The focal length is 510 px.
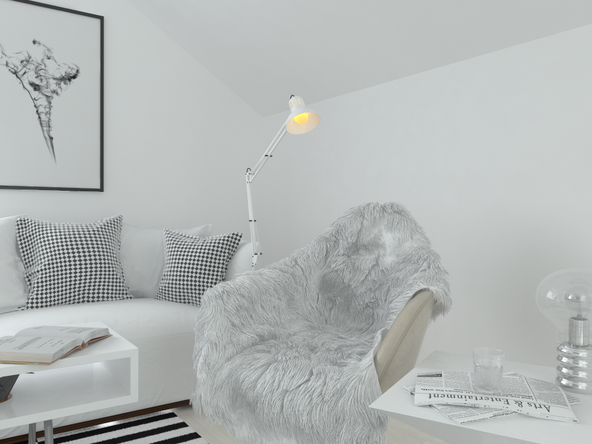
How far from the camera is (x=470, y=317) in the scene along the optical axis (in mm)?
2317

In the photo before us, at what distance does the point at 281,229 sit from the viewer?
11.8ft

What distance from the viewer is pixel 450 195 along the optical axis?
2.41 meters

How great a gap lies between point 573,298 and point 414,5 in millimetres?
1532

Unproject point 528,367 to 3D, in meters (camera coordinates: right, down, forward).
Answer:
(0.61, 0.38, 1.34)

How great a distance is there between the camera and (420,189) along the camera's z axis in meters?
2.56

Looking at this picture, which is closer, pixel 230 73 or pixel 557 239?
pixel 557 239

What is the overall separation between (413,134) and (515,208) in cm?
68

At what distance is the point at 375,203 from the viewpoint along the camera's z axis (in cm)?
208

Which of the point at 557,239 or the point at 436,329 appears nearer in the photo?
the point at 557,239

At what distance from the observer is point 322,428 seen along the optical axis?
53.8 inches

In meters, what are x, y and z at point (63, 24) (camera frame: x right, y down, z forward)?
(-1.36, -1.16, 3.01)

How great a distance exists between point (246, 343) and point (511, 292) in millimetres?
1174

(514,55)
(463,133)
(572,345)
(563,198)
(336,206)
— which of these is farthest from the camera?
(336,206)

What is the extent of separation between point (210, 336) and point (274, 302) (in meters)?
0.31

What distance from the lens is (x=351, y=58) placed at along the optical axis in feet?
8.88

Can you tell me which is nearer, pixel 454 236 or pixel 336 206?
pixel 454 236

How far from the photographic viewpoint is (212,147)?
358cm

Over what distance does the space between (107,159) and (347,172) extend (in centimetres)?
148

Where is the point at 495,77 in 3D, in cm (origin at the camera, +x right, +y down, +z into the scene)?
(86, -62, 221)

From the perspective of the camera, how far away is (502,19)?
2.05 metres

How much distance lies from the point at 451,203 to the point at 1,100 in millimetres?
2470

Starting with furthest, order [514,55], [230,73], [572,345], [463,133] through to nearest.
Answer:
[230,73], [463,133], [514,55], [572,345]
